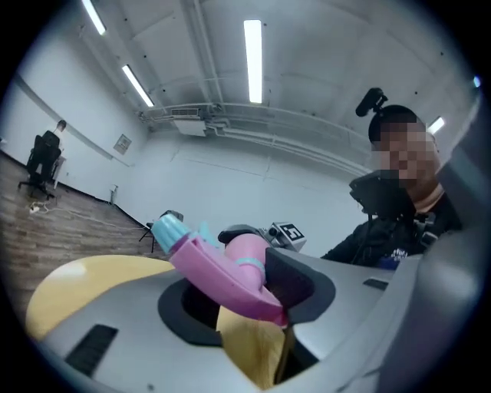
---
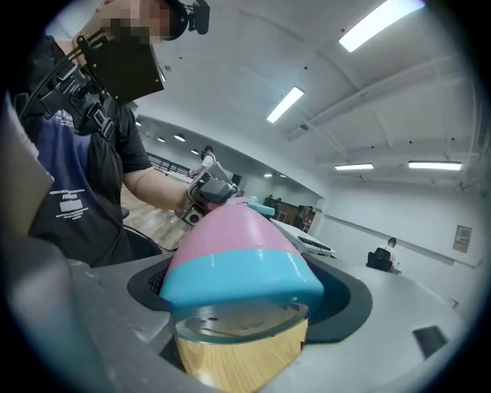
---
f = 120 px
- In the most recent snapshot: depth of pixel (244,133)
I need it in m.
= 4.03
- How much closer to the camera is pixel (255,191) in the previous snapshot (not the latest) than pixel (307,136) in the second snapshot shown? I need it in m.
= 0.96
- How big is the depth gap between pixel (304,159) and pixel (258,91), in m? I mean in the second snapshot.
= 2.01
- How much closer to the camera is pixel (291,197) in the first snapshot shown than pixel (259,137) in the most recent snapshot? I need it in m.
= 1.54
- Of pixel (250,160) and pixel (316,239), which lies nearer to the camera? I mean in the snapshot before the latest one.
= pixel (316,239)
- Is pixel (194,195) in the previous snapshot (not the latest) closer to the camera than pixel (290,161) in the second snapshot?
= yep
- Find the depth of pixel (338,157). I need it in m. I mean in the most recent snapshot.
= 3.64
